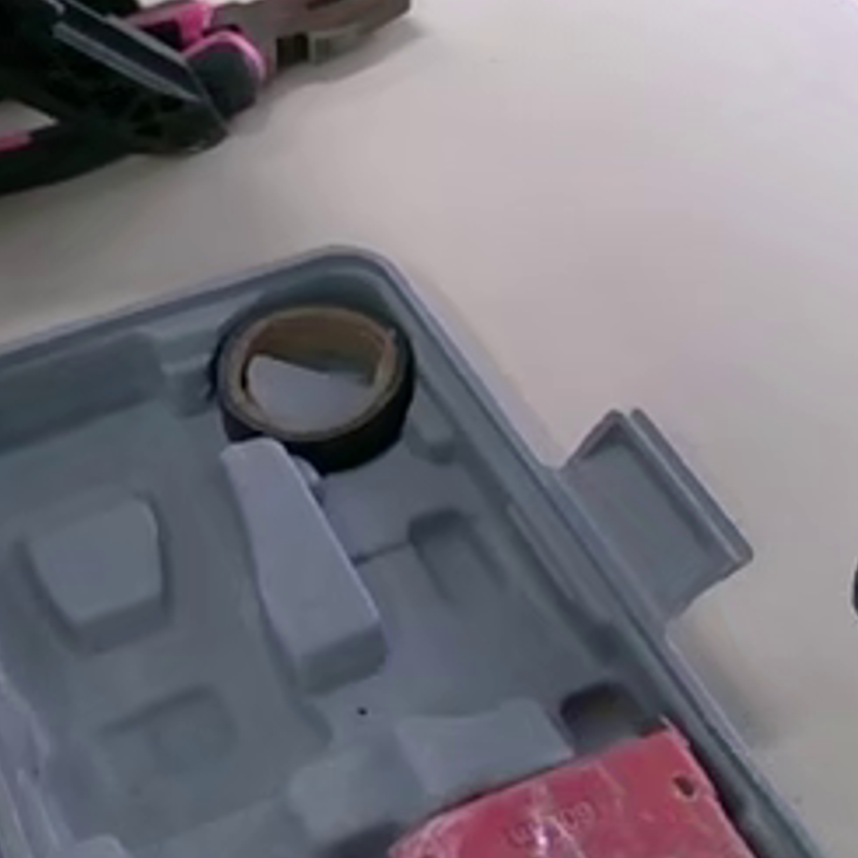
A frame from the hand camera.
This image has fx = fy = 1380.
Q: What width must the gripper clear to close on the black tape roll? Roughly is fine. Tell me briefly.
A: 4 centimeters
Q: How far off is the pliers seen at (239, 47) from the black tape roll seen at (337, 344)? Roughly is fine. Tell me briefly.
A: Best guess: 12 centimeters.
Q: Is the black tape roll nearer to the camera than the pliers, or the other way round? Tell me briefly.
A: the black tape roll
